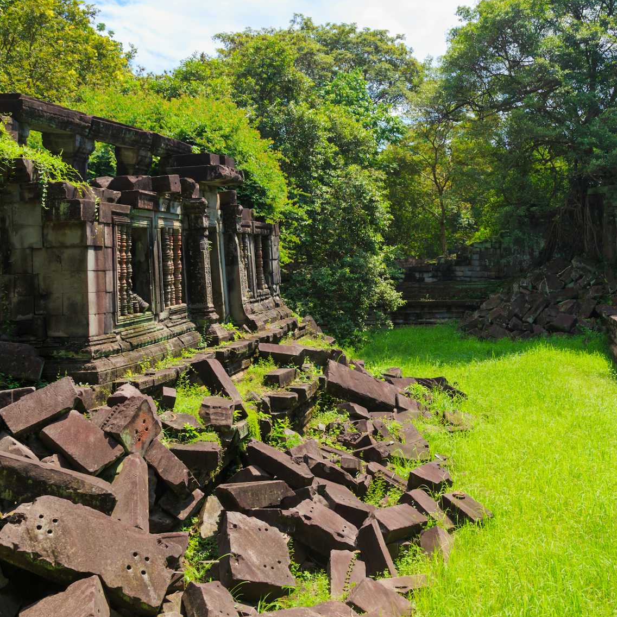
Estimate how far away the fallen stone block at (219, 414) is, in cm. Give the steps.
Edge pixels: (198, 411), (235, 411)
Real size ≈ 31.8 cm
Size in pixels = 235 − 198 = 37 px
Focal length ≈ 580 px
Depth = focal length × real size / size in pixels = 580 × 31.8 / 37 = 498.5 cm
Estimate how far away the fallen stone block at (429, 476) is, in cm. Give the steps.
Edge pixels: (407, 480), (452, 480)
Real size ≈ 40.5 cm
Size in pixels = 452 − 407 = 45 px
Depth = focal length × real size / size in pixels = 580 × 40.5 / 45 = 522.0 cm
